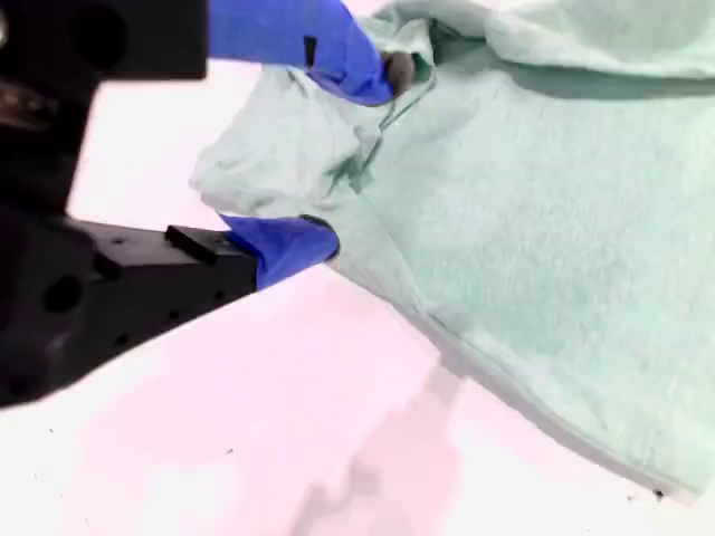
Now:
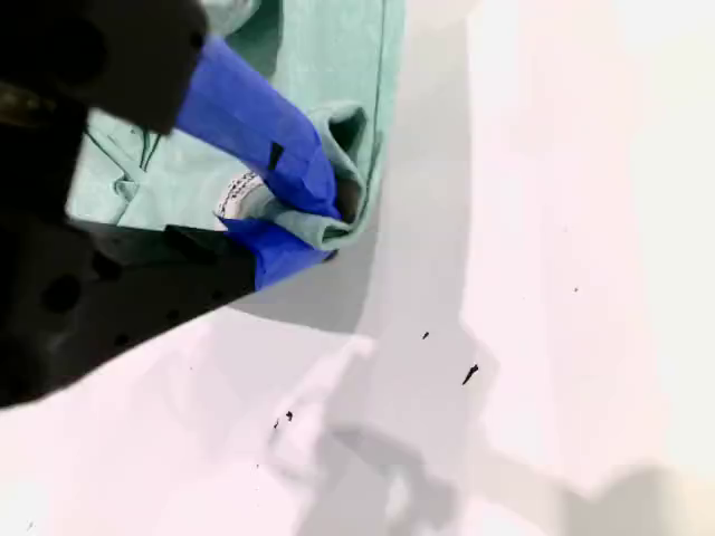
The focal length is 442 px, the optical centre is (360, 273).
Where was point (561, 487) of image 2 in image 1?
out of view
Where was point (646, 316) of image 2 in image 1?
out of view
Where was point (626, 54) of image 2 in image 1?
out of view
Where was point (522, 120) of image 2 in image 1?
out of view
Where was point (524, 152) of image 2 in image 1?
out of view
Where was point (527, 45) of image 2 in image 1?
out of view
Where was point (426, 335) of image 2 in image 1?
out of view
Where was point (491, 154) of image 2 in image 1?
out of view
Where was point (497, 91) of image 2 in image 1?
out of view
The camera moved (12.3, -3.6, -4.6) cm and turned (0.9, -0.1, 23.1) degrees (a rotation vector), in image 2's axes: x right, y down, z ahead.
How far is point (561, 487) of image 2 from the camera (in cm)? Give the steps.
Match in image 1: out of view, so can't triangulate
Estimated depth ≈ 11.0 cm
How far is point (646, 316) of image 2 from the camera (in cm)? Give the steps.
Match in image 1: out of view, so can't triangulate
Estimated depth ≈ 10.0 cm
